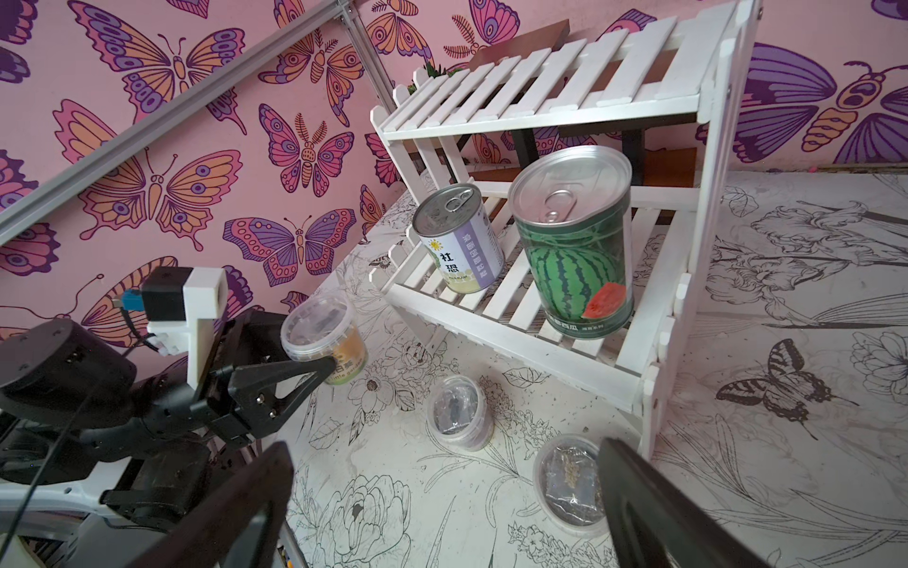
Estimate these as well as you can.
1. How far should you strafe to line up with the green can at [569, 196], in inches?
right 3.0 in
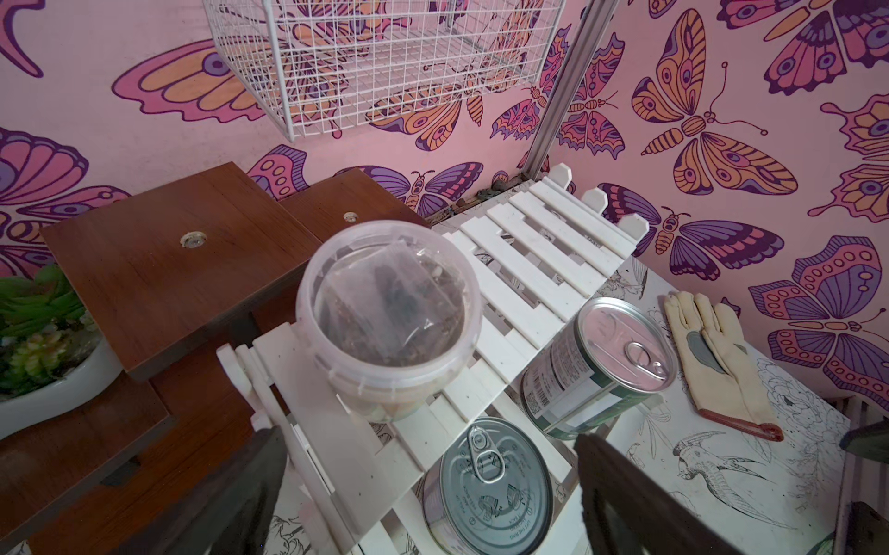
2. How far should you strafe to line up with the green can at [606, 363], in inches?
right 4.9 in
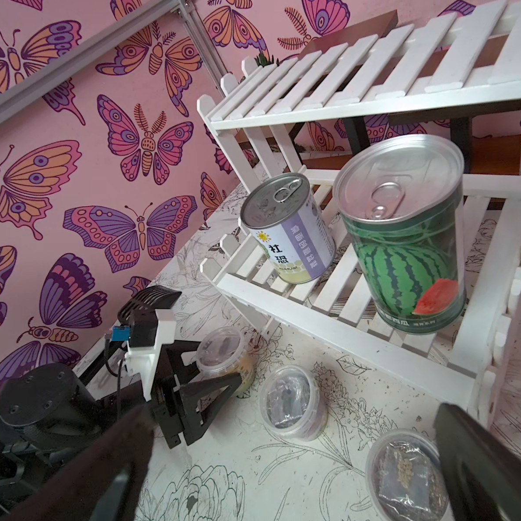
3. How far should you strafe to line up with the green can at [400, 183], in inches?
right 2.4 in
